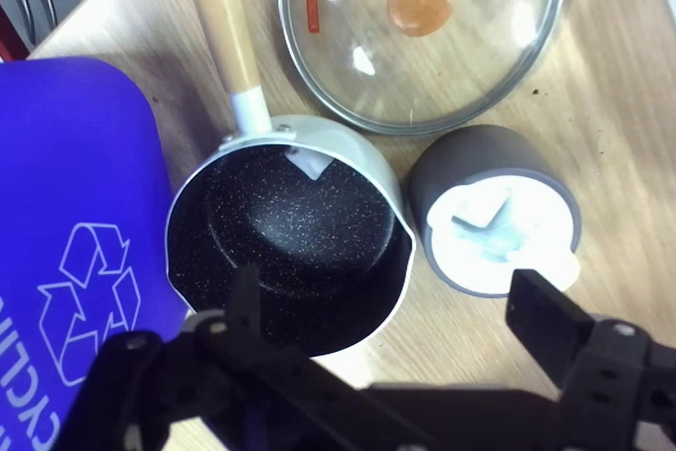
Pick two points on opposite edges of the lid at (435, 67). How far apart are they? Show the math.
Real size ≈ 15.6 cm
Endpoints: (297, 67), (530, 67)
Apparent size = 530 - 297 = 233 px
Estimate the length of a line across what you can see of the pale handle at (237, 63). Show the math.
Real size ≈ 2.2 cm
Endpoints: (217, 69), (255, 59)
Apparent size = √((255 - 217)² + (69 - 59)²) = 39 px
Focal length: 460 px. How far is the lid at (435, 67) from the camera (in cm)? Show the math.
Depth = focal length × real size / apparent size = 460 × 15.6 / 233 = 30.8 cm
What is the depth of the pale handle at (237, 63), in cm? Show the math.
Depth = focal length × real size / apparent size = 460 × 2.2 / 39 = 25.9 cm
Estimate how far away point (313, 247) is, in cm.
38.7
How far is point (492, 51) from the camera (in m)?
0.305
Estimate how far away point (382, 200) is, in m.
0.357
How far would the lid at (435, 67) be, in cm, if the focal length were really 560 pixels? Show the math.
Depth = focal length × real size / apparent size = 560 × 15.6 / 233 = 37.5 cm
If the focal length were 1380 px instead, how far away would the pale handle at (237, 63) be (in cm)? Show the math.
Depth = focal length × real size / apparent size = 1380 × 2.2 / 39 = 77.8 cm
